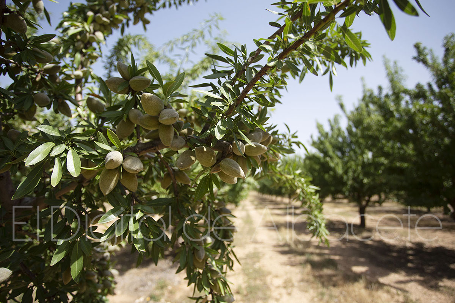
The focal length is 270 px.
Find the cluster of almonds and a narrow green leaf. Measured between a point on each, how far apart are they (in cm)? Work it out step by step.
Cluster of almonds: at (116, 172), depth ~ 38.0 cm
Narrow green leaf: at (76, 261), depth ~ 37.3 cm
Offset in the image plane ~ 13.0 cm
Depth offset = 38.0 - 37.3 = 0.7 cm
Total distance = sqrt(offset in the image plane**2 + depth offset**2) = sqrt(13.0**2 + 0.7**2) = 13.0 cm
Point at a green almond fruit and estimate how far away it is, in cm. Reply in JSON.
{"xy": [109, 180], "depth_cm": 37.3}
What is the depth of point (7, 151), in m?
0.390
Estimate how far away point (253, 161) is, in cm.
43.7
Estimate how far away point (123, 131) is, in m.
0.437
